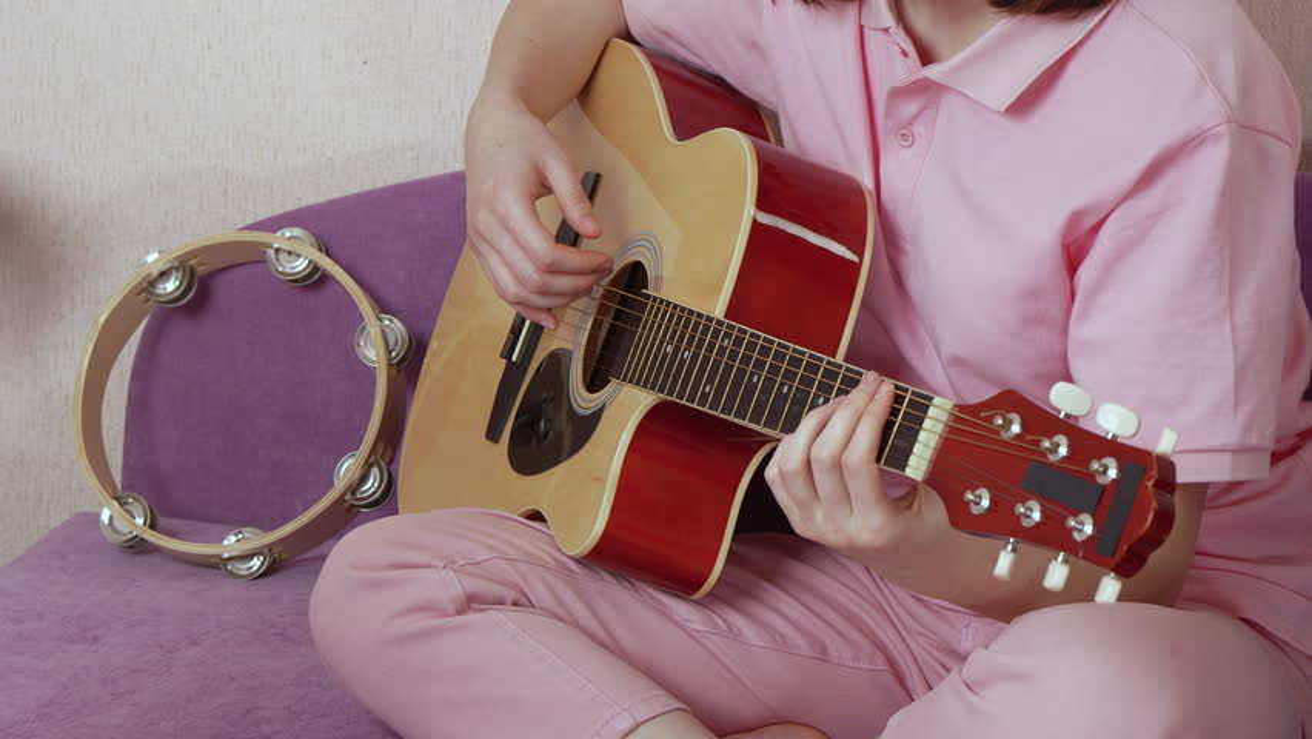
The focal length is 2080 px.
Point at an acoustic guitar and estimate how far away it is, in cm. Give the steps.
Pixel: (730, 361)
Endpoints: (453, 280), (1168, 496)
Size in the image = √((1168 − 453)² + (496 − 280)²) = 747 px
Physical size ≈ 80.0 cm
Depth = focal length × physical size / size in the image = 2080 × 80.0 / 747 = 222.8 cm
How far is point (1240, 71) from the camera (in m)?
1.988
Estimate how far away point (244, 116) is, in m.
3.111
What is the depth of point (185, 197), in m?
3.166
